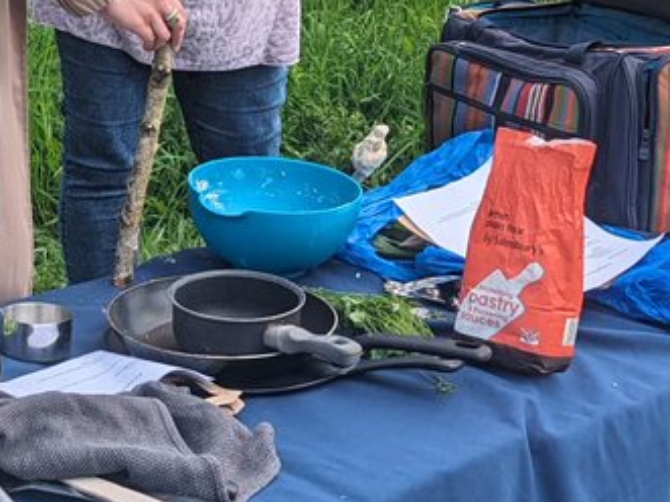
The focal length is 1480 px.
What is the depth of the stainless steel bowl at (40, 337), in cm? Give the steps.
Edges: (0, 331), (72, 331)
True size: about 8.4 cm
Size in pixels = 72 - 0 = 72 px
Depth = focal length * true size / size in pixels = 1480 * 8.4 / 72 = 172.7 cm
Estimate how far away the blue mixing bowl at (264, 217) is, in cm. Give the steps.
Edges: (189, 204), (363, 204)
True size: about 22.1 cm
Size in pixels = 363 - 189 = 174 px
Depth = focal length * true size / size in pixels = 1480 * 22.1 / 174 = 188.0 cm
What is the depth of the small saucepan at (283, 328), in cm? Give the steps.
Edges: (171, 305), (489, 344)
True size: about 36.2 cm
Size in pixels = sqrt((489 - 171)^2 + (344 - 305)^2) = 320 px
Depth = focal length * true size / size in pixels = 1480 * 36.2 / 320 = 167.4 cm
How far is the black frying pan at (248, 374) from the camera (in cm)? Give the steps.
Edges: (107, 309), (339, 333)
True size: about 27.0 cm
Size in pixels = sqrt((339 - 107)^2 + (333 - 309)^2) = 233 px
Depth = focal length * true size / size in pixels = 1480 * 27.0 / 233 = 171.5 cm
